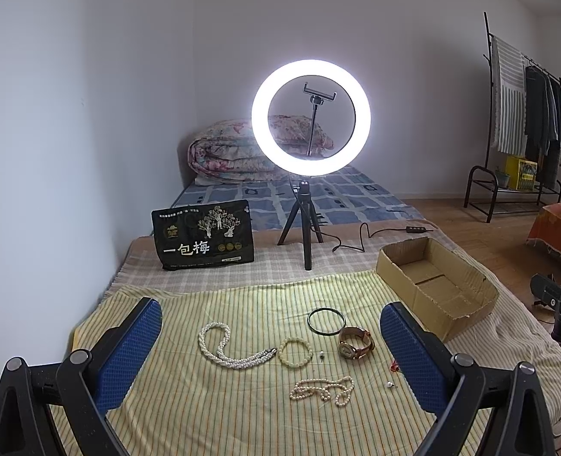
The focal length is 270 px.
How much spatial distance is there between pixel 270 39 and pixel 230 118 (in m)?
0.62

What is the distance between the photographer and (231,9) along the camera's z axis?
4.281ft

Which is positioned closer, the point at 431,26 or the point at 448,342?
the point at 448,342

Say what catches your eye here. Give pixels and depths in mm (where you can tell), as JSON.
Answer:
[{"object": "brown-strapped watch", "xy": [356, 343], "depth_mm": 404}, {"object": "long white pearl necklace", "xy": [220, 347]}, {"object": "thin black bangle", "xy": [326, 321]}, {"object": "lit ring light", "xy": [311, 119]}, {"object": "striped cloth", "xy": [225, 429], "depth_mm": 268}, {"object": "loose pearl strand", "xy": [324, 391]}]

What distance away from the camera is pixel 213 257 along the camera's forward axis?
616 millimetres

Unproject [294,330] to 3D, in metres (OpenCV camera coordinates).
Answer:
(0.025, 0.178, 0.438)

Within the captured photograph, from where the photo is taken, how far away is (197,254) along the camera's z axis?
0.60 metres

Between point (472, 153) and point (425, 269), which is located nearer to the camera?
point (425, 269)

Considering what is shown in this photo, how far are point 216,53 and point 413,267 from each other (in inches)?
66.06

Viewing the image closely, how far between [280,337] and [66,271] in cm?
42.3

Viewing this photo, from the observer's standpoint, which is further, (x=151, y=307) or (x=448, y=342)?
(x=448, y=342)

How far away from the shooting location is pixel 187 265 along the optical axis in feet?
1.99

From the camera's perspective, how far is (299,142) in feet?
4.15

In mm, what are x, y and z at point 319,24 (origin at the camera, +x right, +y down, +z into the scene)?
(283, -1379, 1401)

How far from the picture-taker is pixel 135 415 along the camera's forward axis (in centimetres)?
26.1

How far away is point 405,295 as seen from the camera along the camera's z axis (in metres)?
0.47

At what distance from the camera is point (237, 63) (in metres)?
1.48

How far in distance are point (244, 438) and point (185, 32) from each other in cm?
179.2
